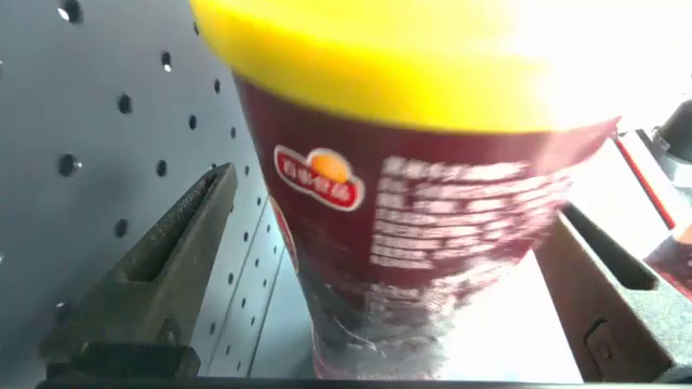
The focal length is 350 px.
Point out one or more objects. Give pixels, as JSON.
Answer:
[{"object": "chips can", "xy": [434, 205]}]

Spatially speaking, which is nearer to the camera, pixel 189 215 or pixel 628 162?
pixel 189 215

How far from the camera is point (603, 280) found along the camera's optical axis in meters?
0.081

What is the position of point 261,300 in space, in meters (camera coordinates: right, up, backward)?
(-0.054, -0.066, -0.226)

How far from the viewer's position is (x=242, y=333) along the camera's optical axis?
0.202 metres

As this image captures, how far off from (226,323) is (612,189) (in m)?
0.323

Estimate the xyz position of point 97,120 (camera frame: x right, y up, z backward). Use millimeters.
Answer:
(-71, 22, -100)

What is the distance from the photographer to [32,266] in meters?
0.084

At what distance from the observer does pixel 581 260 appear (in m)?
0.089

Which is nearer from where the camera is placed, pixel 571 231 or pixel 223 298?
pixel 571 231

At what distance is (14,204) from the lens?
3.09 inches

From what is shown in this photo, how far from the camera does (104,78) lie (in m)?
0.101

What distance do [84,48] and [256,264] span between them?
0.491 ft

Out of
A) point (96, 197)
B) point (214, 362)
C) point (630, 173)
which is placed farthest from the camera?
point (630, 173)

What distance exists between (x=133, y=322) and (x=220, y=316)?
0.383 ft

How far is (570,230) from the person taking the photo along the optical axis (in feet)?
0.310

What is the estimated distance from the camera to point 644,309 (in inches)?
2.87
